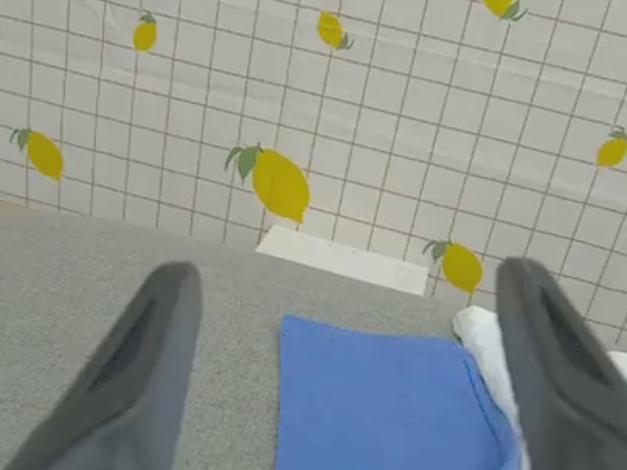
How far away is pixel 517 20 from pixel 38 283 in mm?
650

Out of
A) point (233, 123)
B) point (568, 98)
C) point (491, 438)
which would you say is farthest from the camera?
point (233, 123)

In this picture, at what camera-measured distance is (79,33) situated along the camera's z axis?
99.7 cm

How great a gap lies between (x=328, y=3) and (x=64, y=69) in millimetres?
373

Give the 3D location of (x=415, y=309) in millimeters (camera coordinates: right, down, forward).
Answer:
(62, 45, 468)

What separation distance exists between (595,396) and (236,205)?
967 millimetres

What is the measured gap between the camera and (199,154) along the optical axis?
1.03 m

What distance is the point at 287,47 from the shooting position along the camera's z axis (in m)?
0.94

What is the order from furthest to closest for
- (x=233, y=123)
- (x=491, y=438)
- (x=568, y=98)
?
(x=233, y=123)
(x=568, y=98)
(x=491, y=438)

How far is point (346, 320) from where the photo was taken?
0.44 metres

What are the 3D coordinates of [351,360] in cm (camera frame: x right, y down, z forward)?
(1.9, 6.4, 39.4)

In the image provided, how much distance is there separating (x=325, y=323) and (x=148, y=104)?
2.193 feet

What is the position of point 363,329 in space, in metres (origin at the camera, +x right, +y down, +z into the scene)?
(0.028, 0.053, 0.432)

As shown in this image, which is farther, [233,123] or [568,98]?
[233,123]

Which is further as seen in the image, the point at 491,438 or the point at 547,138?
the point at 547,138

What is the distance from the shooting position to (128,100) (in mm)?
1021

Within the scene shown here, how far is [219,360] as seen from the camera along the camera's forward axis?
1.252 ft

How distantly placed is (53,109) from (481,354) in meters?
0.82

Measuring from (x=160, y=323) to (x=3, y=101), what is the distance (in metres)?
1.07

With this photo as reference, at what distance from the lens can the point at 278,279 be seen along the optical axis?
478 mm

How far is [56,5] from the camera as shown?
3.244ft

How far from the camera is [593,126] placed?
2.956 ft
